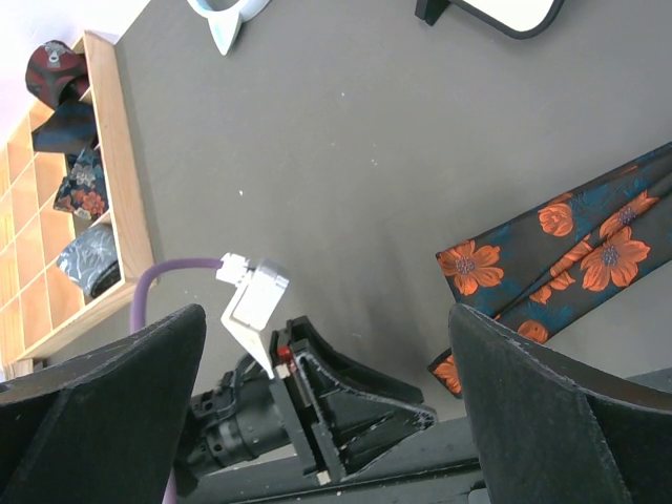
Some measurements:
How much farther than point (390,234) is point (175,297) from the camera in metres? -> approximately 0.175 m
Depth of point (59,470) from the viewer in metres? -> approximately 0.069 m
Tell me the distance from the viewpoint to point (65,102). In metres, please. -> approximately 0.622 m
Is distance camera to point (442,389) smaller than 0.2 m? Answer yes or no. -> no
